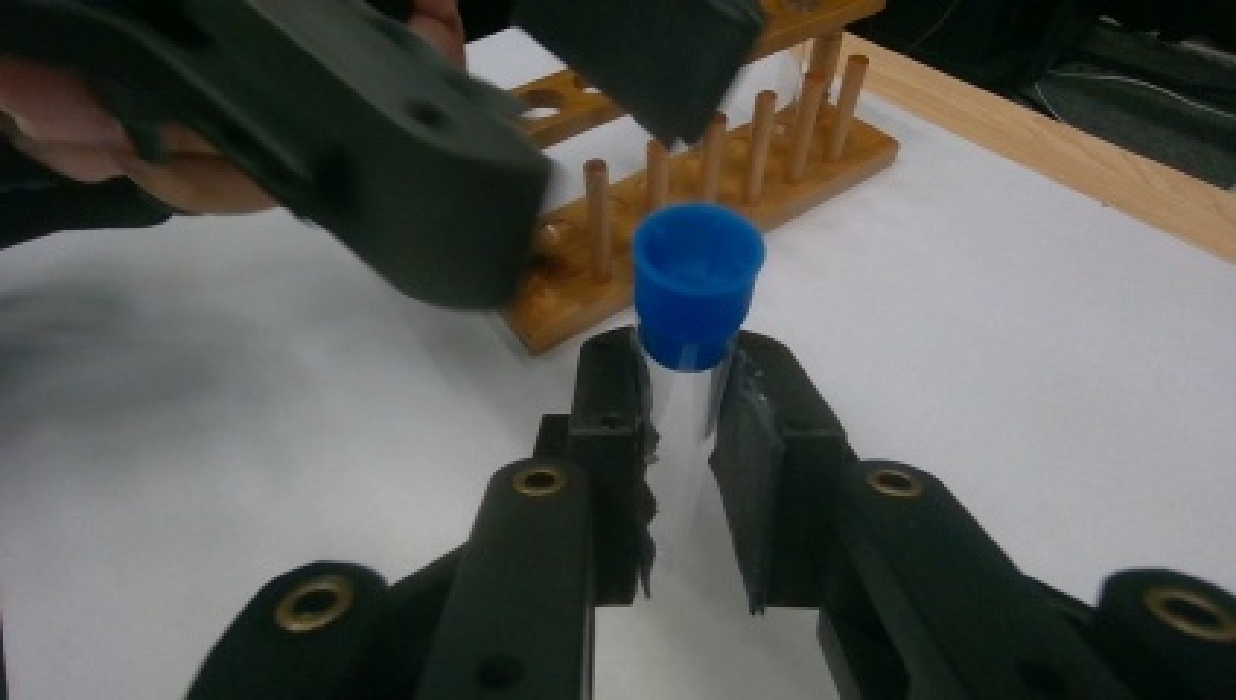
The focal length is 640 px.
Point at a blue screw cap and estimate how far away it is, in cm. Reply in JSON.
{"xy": [698, 281], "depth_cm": 6.7}
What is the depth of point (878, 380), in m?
0.27
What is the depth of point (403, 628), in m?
0.06
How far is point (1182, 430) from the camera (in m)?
0.24
